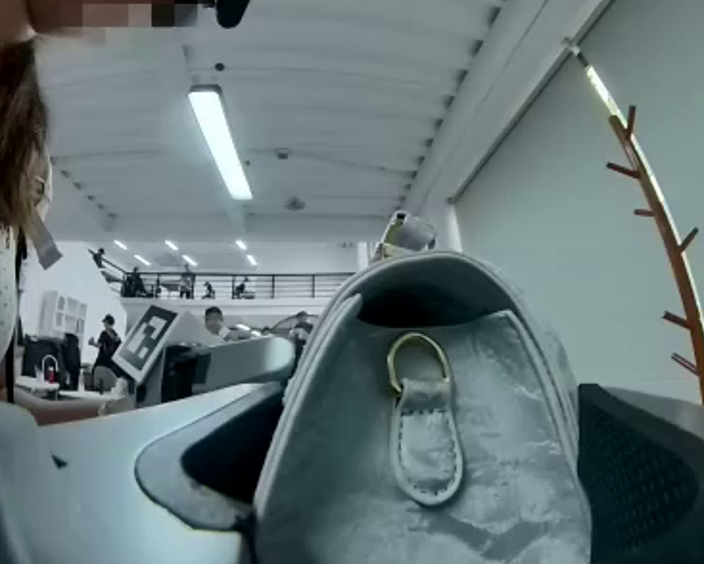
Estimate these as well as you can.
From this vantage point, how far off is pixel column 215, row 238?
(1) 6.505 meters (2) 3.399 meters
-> (2) 3.399 meters
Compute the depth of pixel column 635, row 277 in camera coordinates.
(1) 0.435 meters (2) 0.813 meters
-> (2) 0.813 meters
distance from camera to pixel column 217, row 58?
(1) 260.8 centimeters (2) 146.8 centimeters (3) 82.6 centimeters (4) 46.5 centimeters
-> (2) 146.8 centimeters
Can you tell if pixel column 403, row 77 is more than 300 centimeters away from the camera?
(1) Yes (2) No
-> (2) No
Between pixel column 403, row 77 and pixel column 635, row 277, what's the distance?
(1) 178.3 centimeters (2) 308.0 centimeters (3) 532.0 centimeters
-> (1) 178.3 centimeters
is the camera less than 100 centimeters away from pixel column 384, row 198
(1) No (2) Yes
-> (1) No
